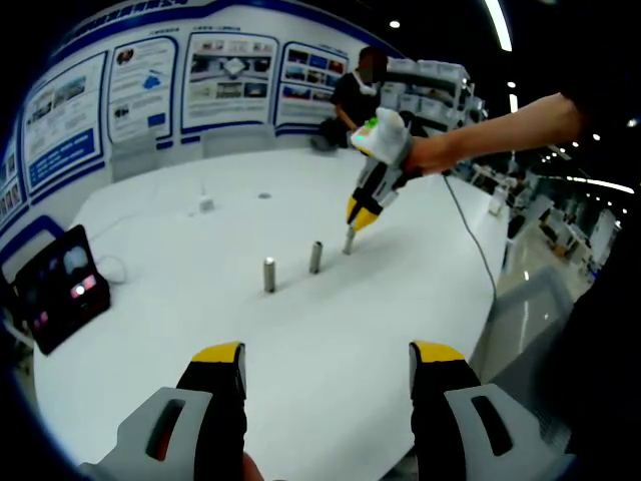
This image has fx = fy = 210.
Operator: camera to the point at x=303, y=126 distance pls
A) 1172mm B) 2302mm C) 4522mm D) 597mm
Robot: B
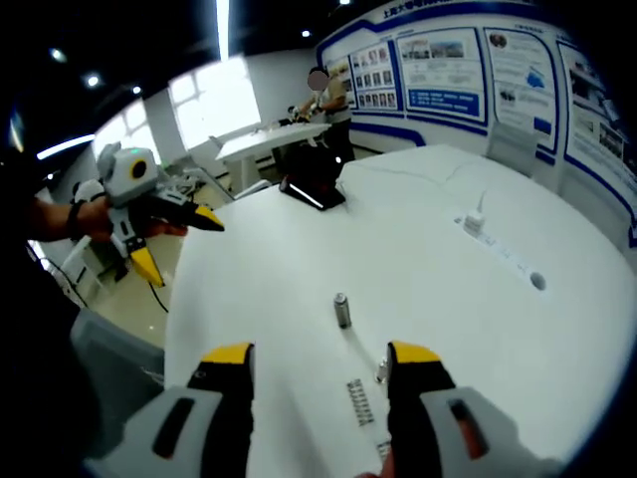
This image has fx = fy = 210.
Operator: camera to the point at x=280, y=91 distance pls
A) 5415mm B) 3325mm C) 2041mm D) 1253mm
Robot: B
